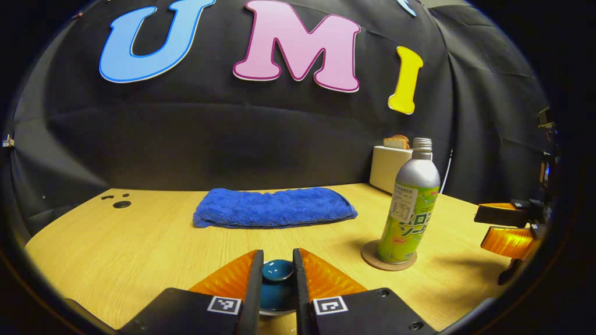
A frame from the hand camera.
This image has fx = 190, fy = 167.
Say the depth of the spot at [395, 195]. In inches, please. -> approx. 8 inches
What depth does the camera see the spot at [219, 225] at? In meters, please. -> approx. 0.30 meters
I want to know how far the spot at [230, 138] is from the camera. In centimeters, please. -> approx. 43 centimeters
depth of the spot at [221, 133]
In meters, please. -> approx. 0.42 meters
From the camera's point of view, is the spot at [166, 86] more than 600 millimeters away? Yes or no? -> no
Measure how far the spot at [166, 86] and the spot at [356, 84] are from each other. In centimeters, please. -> approx. 51 centimeters
